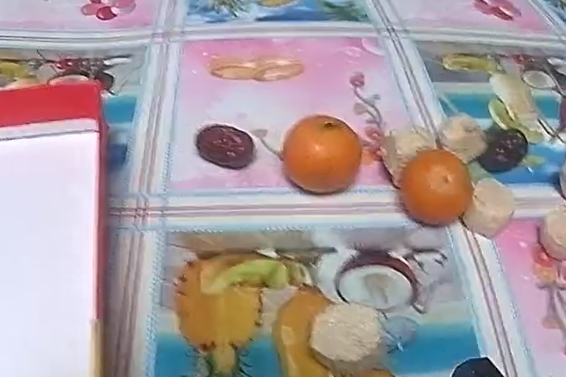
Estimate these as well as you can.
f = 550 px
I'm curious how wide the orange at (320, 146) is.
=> around 36 mm
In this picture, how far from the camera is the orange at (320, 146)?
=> around 236 mm
